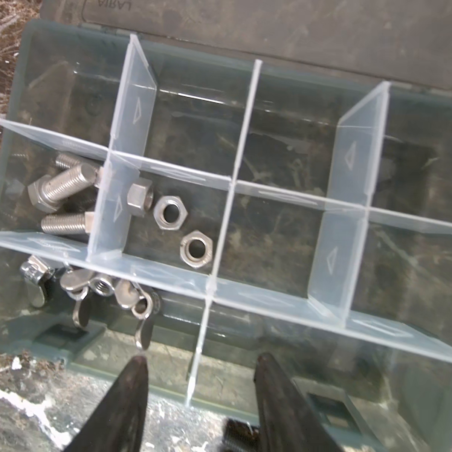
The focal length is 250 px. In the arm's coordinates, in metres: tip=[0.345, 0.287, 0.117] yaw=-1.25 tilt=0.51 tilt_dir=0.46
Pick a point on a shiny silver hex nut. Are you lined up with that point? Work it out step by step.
Shiny silver hex nut: at (140, 195)
Spot straight below the gripper: (208, 326)
Gap right in the picture ~ -0.048 m
Gap up in the picture ~ 0.073 m
Picture right, in the arm's axes = (cos(yaw), sin(yaw)) = (cos(-1.25), sin(-1.25)) = (0.315, -0.949)
Picture up, in the arm's axes = (-sin(yaw), cos(yaw)) = (0.949, 0.315)
Move = gap right * picture right + gap up * picture up = -0.048 * (0.315, -0.949) + 0.073 * (0.949, 0.315) = (0.054, 0.069) m
Goal = tip + move = (0.345, 0.287) + (0.054, 0.069) = (0.399, 0.356) m
Distance to move = sqrt(0.054**2 + 0.069**2) = 0.088 m
Lined up (within 0.02 m)? 0.088 >= 0.02, so no
